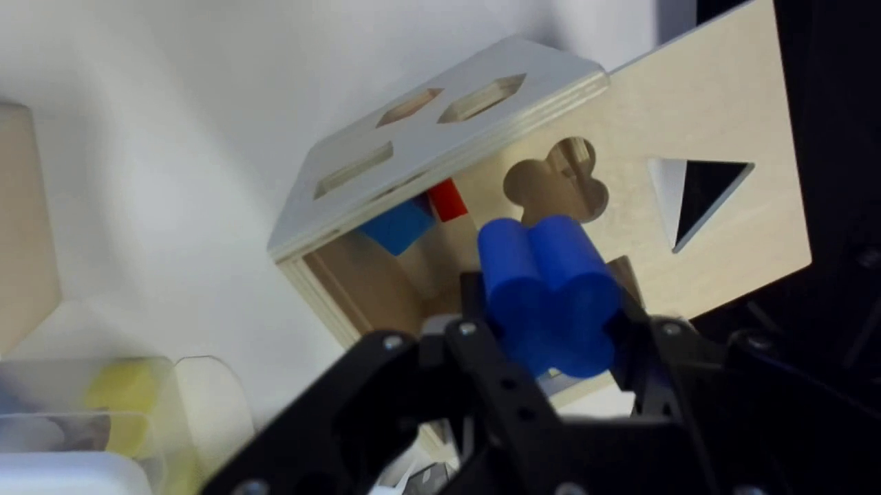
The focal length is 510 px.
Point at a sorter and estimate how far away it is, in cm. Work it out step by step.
Pixel: (420, 140)
Edge pixels: (275, 227), (793, 148)
Apparent size = √((793 − 275)² + (227 − 148)²) = 524 px
Actual size ≈ 21.2 cm
Depth = focal length × actual size ÷ apparent size = 510 × 21.2 ÷ 524 = 20.6 cm
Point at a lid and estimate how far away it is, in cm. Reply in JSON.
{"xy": [654, 127], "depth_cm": 19.8}
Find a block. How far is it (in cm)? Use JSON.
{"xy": [550, 303], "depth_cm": 14.0}
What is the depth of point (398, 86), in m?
0.31
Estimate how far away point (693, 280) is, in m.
0.23
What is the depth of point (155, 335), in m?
0.36
